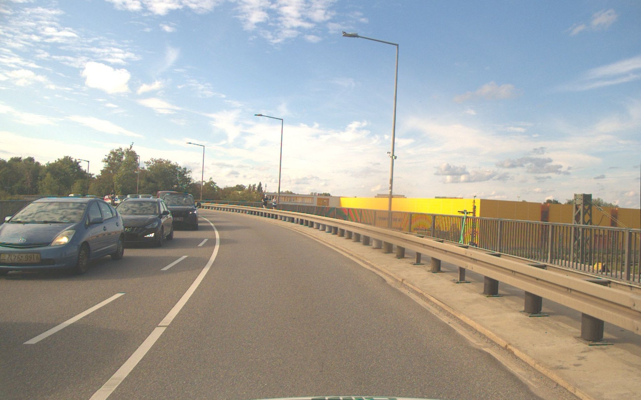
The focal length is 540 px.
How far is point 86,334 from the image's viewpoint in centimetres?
600

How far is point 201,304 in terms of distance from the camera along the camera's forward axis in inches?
306

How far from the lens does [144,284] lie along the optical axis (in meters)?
9.53

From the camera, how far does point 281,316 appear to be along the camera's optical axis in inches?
276

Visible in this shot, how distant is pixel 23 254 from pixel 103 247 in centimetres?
202

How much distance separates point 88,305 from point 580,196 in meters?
14.2

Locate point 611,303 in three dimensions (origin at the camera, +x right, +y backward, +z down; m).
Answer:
(2.57, -4.84, 0.92)

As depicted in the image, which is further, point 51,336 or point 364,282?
point 364,282

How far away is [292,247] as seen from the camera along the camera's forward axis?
17.2 m

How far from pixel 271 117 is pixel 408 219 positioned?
3018 cm

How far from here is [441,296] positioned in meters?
8.12

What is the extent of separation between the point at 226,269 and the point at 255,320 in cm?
481

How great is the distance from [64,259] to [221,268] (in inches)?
121

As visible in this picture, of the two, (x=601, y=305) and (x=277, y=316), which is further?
(x=277, y=316)

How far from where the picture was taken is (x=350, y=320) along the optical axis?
265 inches

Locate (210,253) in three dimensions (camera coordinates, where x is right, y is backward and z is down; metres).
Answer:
(-3.22, -15.10, 1.52)

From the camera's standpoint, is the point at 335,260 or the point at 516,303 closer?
the point at 516,303

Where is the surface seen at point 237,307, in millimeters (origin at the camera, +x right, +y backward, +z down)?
(-1239, -7594, 1487)

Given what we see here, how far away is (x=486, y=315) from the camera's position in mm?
6784

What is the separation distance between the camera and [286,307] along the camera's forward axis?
7.54 meters

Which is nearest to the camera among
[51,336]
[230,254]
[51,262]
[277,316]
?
[51,336]

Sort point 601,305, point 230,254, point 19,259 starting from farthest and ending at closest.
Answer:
1. point 230,254
2. point 19,259
3. point 601,305

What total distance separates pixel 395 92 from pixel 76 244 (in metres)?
17.6
